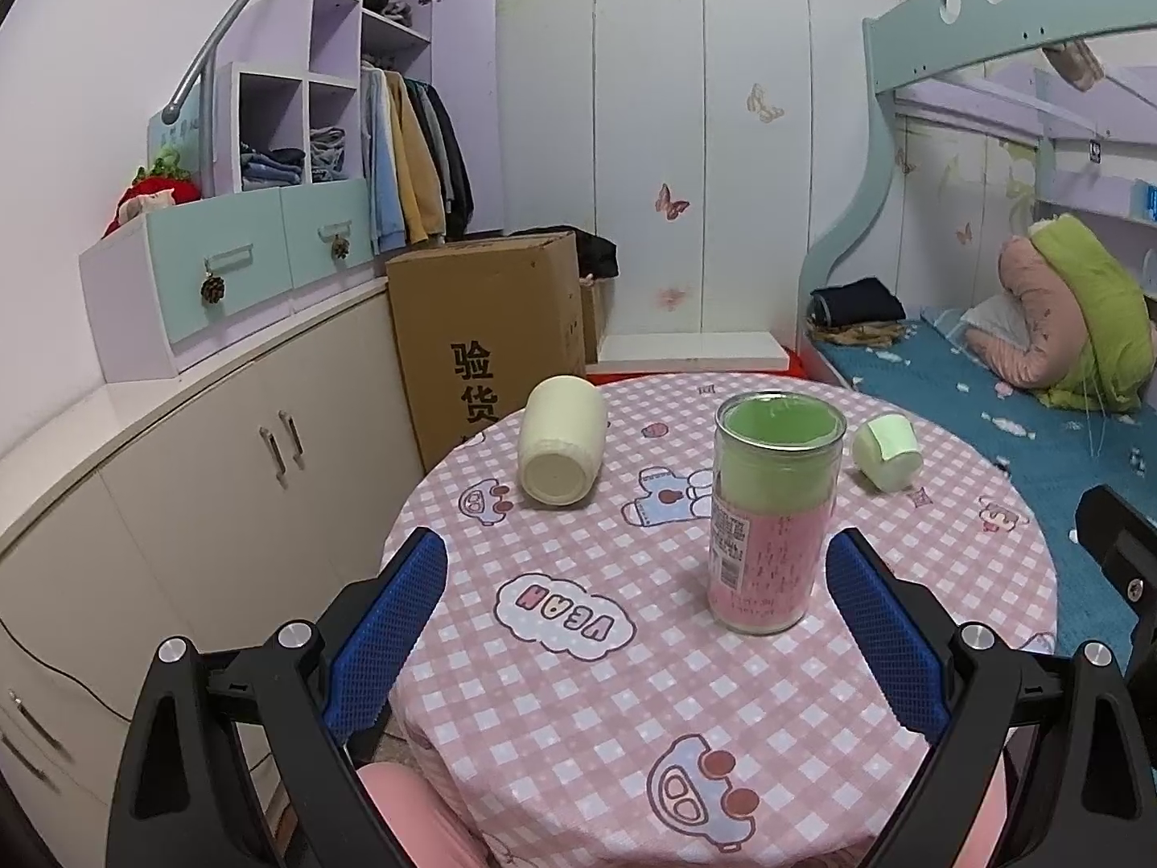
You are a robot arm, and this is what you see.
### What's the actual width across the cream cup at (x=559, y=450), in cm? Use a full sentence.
The true width of the cream cup at (x=559, y=450) is 7.0 cm.

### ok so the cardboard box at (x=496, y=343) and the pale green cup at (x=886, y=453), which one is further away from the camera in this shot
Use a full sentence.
Of the cardboard box at (x=496, y=343) and the pale green cup at (x=886, y=453), the one with the larger depth is the cardboard box.

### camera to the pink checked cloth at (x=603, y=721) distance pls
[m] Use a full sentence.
From where the picture was taken, the pink checked cloth at (x=603, y=721) is about 0.217 m away.

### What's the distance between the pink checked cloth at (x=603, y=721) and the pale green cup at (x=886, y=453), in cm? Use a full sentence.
The pale green cup at (x=886, y=453) lies at a distance from the pink checked cloth at (x=603, y=721) of about 29.3 cm.

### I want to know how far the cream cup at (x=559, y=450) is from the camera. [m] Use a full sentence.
The distance between the lens and the cream cup at (x=559, y=450) is 0.369 m.

